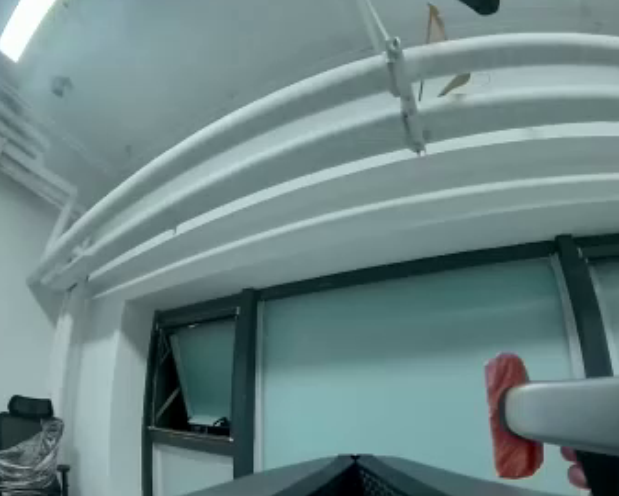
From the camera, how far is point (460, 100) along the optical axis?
798 mm

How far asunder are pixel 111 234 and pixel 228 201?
2.937 ft

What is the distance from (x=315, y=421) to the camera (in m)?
1.12

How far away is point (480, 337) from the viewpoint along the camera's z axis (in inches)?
38.16

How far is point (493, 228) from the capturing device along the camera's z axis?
97.1cm

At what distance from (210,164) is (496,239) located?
1252mm

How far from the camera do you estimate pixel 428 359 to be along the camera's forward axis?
102.9 cm

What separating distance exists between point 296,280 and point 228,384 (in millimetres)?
835

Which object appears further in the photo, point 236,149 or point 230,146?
point 236,149

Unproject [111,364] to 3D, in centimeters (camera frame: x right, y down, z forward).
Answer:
(-136.9, 69.2, 160.0)

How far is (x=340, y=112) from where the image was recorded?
0.95 m

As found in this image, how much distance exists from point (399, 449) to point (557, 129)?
138.1 centimetres

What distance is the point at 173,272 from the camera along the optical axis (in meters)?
1.66

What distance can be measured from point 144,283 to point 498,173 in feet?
6.81

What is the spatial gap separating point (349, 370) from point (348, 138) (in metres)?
0.96

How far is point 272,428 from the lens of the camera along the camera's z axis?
119.9 centimetres

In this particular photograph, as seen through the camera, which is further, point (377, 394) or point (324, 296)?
point (324, 296)

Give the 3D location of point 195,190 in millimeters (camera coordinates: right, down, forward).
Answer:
(-496, -264, 1237)

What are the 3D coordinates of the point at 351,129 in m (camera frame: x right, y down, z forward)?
(0.131, -0.400, 0.932)

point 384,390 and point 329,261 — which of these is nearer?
point 384,390

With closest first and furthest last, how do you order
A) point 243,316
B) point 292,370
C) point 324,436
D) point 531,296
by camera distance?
point 531,296 → point 324,436 → point 292,370 → point 243,316

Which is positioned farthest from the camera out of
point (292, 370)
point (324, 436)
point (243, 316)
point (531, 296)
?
point (243, 316)

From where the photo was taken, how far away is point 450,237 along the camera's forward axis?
106.2 centimetres
